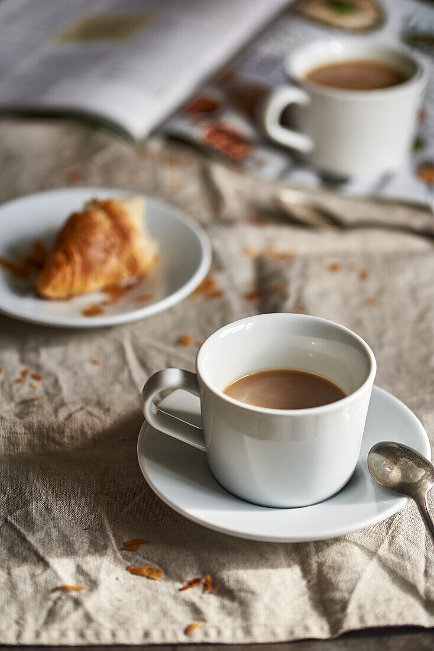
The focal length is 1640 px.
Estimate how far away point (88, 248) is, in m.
0.743
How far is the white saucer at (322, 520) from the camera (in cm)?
62.2
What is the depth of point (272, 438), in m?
0.621
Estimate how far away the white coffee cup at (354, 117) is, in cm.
83.3
